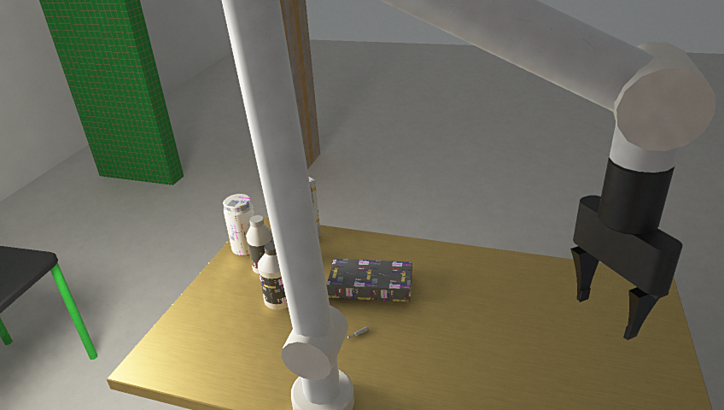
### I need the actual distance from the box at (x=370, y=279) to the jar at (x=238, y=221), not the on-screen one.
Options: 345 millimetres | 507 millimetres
345 millimetres

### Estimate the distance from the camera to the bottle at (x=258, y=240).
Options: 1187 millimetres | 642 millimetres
1187 millimetres

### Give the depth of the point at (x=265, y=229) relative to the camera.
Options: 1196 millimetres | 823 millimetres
1196 millimetres

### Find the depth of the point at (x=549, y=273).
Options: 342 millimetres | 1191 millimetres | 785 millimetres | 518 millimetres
1191 millimetres

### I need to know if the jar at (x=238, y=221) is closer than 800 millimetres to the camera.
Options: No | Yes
No

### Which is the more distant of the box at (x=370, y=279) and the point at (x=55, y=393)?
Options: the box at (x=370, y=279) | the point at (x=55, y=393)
the point at (x=55, y=393)

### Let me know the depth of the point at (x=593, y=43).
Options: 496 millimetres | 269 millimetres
496 millimetres

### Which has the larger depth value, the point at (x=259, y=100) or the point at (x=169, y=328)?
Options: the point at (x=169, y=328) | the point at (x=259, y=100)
the point at (x=169, y=328)

